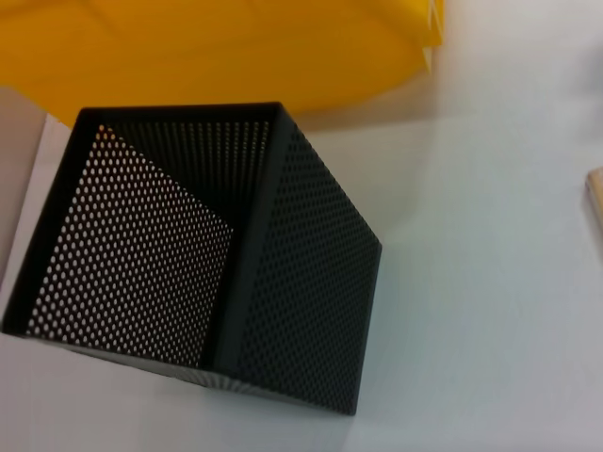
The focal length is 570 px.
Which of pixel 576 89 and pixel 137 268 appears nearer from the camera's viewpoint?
pixel 137 268

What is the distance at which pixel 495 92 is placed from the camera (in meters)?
0.256

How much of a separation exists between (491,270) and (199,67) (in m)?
0.153

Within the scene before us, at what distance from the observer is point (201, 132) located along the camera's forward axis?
17.8 cm

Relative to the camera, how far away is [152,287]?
0.710ft

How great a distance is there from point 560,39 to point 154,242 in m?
0.195

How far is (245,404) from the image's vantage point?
0.244 m

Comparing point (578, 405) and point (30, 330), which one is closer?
point (30, 330)

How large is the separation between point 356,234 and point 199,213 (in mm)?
68

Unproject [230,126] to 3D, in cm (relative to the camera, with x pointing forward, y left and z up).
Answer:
(17.0, 1.9, 3.0)

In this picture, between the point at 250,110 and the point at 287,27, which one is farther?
the point at 287,27

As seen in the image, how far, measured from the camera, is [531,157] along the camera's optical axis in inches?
9.38

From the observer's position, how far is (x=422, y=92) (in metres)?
0.271

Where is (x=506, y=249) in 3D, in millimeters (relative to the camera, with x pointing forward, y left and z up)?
(228, -83, -8)

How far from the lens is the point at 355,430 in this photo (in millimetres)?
223

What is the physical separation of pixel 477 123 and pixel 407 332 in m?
0.098

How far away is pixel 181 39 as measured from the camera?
0.241 m
